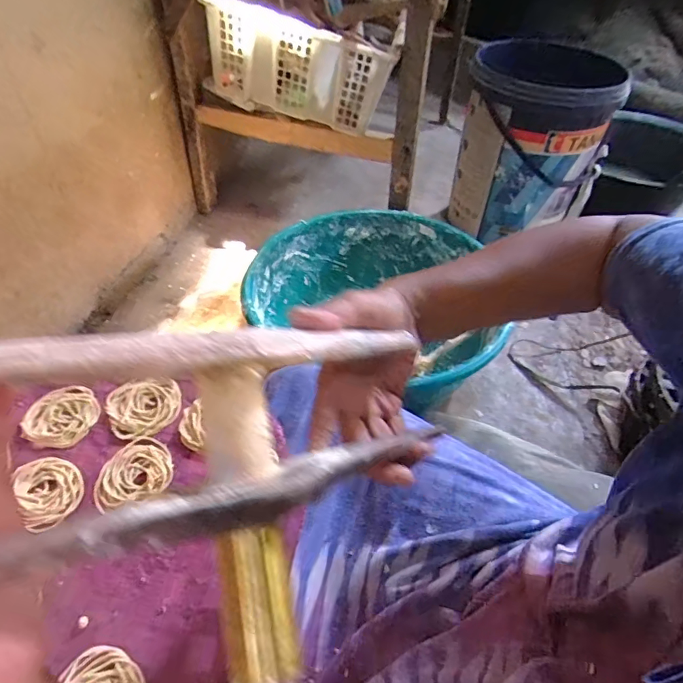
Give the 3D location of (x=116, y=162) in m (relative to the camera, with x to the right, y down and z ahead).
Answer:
(-0.411, -0.327, 0.870)

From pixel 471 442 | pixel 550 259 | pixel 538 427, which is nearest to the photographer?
pixel 550 259

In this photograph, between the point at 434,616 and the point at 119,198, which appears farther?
the point at 119,198

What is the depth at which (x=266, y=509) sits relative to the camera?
217 millimetres

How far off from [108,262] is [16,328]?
0.24m

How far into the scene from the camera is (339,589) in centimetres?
46.6

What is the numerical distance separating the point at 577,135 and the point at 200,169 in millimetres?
819

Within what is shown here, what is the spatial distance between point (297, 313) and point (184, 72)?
0.89 meters

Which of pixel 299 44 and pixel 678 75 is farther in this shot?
pixel 678 75

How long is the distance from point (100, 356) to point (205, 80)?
96.8 cm

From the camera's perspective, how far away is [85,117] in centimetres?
77.9

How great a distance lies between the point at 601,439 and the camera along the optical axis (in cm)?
79.4

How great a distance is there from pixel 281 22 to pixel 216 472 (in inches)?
31.70

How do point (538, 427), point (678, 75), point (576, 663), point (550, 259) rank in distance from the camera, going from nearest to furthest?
point (576, 663) < point (550, 259) < point (538, 427) < point (678, 75)

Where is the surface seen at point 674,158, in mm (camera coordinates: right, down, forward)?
(897, -493, 1286)

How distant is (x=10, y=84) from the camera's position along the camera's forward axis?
648mm

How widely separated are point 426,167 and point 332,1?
0.57 metres

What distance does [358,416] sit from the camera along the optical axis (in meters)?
0.34

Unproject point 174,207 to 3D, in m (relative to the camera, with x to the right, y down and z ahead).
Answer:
(-0.381, -0.305, 1.086)

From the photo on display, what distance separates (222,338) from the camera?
0.22 m

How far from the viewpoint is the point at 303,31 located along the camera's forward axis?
78.2 centimetres

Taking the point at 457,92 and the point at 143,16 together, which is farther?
the point at 457,92

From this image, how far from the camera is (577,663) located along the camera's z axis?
28.7 centimetres
